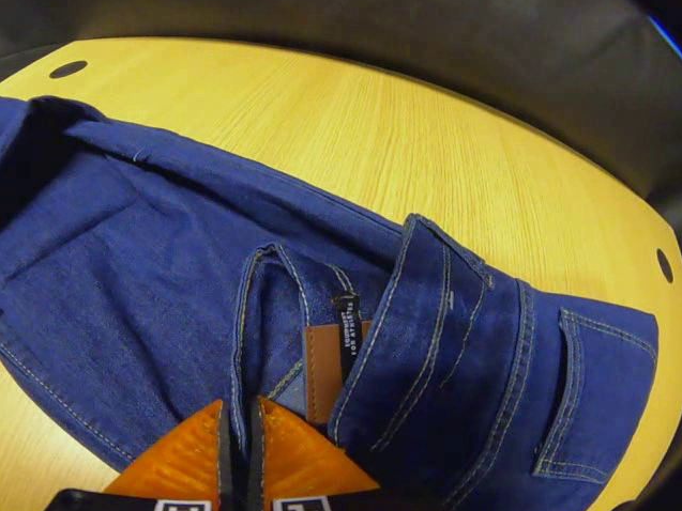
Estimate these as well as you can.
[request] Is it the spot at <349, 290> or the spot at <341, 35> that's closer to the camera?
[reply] spot at <349, 290>
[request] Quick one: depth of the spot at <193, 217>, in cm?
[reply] 17.0
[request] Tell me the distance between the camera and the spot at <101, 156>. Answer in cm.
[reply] 19.4
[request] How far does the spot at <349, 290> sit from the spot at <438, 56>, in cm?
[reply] 36.9
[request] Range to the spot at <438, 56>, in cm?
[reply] 34.3
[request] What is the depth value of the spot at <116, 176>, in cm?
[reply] 18.6
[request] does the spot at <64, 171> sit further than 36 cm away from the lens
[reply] no
